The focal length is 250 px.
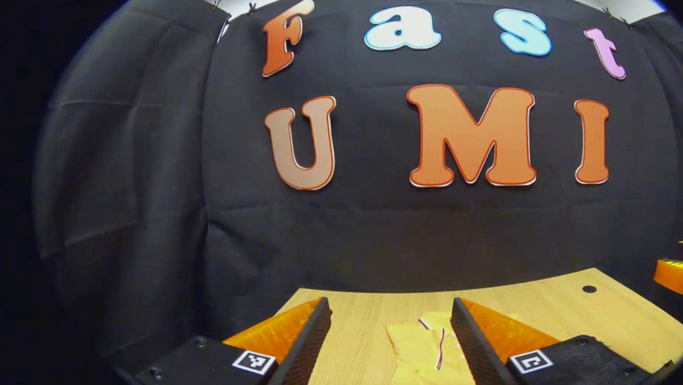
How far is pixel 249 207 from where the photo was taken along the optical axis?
84.5cm

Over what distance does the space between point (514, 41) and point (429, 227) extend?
77.9 centimetres

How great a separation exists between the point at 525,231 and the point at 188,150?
123.1 cm

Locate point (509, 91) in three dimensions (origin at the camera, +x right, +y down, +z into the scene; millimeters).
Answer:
(480, -355, 531)

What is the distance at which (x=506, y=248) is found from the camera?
61.6 centimetres

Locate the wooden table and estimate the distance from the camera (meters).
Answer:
[353,374], 0.373 meters

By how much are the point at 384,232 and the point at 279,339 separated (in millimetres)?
647

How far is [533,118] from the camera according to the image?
522 mm

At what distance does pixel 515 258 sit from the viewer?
611 millimetres

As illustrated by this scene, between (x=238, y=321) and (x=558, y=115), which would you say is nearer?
(x=558, y=115)

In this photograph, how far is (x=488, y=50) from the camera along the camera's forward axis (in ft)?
1.72

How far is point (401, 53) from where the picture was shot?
0.61 m

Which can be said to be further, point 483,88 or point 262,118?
point 262,118

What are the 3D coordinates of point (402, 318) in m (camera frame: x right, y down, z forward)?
(0.154, 0.405, 0.576)

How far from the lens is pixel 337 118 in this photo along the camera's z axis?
2.303 ft

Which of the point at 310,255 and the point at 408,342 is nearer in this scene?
the point at 408,342

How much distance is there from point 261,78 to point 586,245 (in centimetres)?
139.3

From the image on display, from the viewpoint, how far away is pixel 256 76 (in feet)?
2.53
